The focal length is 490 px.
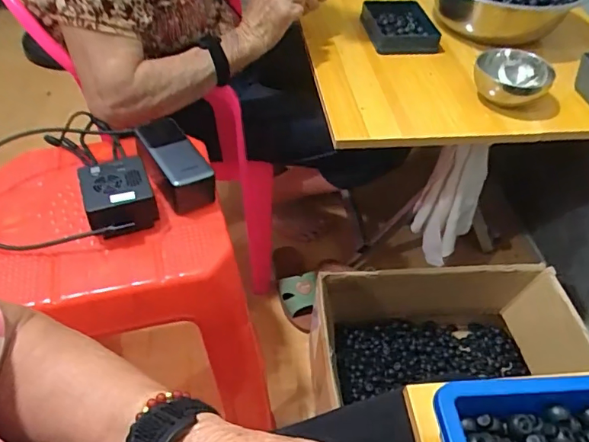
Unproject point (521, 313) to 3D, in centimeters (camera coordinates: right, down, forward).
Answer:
(44.9, 18.3, 97.0)

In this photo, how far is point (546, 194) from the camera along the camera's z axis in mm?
977

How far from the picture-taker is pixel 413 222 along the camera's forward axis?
0.999 meters

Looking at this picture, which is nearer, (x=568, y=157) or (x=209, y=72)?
(x=209, y=72)

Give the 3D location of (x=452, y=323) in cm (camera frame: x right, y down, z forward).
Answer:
(33.6, 21.7, 103.9)

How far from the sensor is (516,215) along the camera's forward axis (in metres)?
1.054

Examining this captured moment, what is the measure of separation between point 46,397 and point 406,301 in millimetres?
733

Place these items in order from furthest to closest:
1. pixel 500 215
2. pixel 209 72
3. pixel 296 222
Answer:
pixel 296 222 → pixel 500 215 → pixel 209 72

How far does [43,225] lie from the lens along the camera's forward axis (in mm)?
579

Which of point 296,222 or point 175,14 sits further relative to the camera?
point 296,222

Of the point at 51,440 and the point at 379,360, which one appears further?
the point at 379,360

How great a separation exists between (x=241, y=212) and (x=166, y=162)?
0.377 m

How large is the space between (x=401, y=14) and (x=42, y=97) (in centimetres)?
128.2

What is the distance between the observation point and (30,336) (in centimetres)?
34.0

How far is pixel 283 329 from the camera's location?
104.7cm

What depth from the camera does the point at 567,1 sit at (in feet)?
2.653

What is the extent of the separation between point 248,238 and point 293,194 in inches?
5.23

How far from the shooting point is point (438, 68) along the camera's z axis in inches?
31.22

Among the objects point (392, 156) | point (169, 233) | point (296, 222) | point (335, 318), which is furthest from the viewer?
point (296, 222)

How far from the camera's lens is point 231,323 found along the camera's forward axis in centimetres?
57.7

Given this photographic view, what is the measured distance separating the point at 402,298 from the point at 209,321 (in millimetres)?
471

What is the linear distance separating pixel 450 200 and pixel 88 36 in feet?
2.162

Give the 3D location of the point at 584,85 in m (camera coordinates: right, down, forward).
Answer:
(0.454, -0.212, 0.767)
